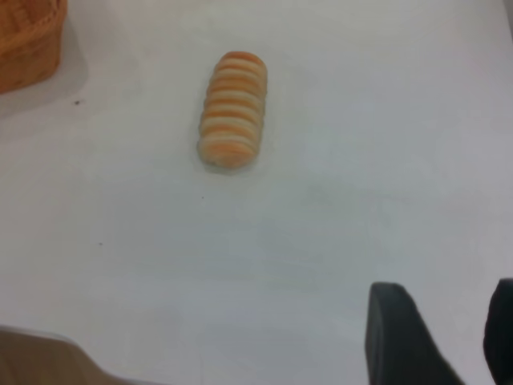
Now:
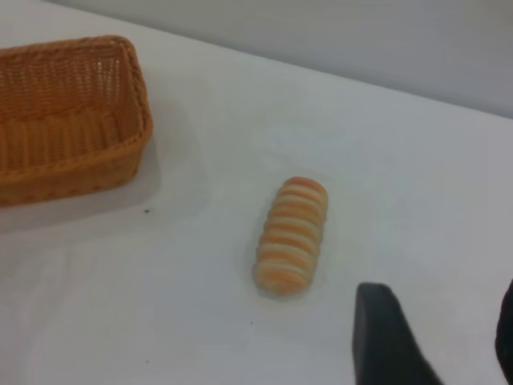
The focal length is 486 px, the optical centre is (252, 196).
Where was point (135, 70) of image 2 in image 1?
out of view
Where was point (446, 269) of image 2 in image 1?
[387, 126]
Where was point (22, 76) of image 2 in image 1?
out of view
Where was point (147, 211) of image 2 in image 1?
[76, 102]
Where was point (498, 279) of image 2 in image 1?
[437, 130]
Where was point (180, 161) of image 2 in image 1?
[106, 49]
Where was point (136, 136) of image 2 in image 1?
[50, 15]
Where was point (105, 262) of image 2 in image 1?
[41, 157]
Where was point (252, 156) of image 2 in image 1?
[184, 36]
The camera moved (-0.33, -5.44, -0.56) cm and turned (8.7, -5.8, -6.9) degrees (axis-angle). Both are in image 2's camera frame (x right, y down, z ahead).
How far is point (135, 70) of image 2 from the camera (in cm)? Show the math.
Same point in image 1: out of view, so can't triangulate
Depth: about 57.4 cm
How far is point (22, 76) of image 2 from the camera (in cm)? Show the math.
Same point in image 1: out of view, so can't triangulate
Depth: about 59.2 cm
